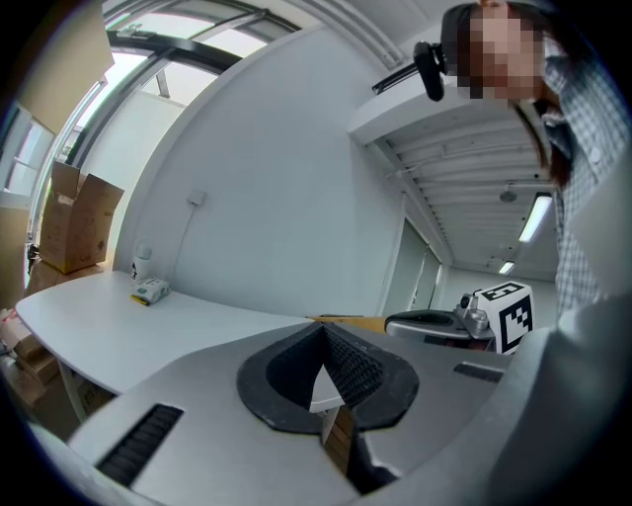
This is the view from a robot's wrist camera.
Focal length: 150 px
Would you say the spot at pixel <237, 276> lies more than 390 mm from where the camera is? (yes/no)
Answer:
Yes.
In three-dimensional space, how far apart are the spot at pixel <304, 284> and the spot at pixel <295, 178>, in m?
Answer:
0.747 m.
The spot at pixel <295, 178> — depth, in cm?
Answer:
95.4 cm.
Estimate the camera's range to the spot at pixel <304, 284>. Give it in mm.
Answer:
1061 mm.
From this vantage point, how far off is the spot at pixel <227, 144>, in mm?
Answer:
692 mm.
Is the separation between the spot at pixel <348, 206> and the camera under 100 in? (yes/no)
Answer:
Yes.
